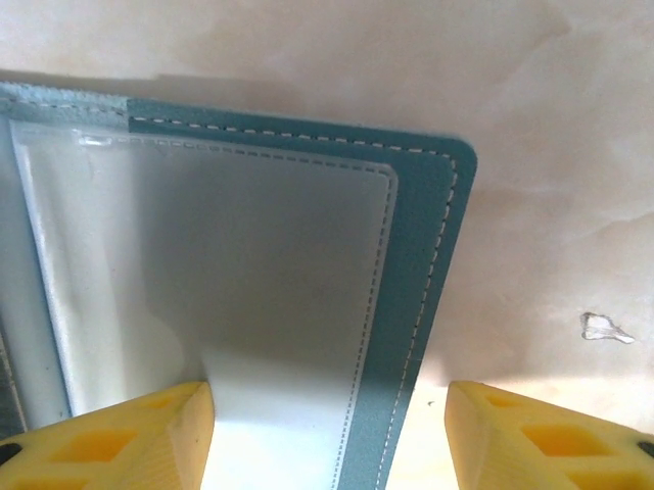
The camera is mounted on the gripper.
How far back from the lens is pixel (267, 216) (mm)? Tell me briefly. Roughly 77 mm.
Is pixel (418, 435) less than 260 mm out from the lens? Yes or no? Yes.
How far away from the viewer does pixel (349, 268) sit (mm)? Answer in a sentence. Its depth is about 82 mm.
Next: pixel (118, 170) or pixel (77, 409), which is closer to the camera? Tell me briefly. Closer: pixel (118, 170)
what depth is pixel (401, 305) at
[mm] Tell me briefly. Close to 86 mm.
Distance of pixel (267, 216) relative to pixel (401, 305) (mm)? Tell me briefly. Approximately 34 mm.
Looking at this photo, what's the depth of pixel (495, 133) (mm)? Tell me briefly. Around 76 mm.
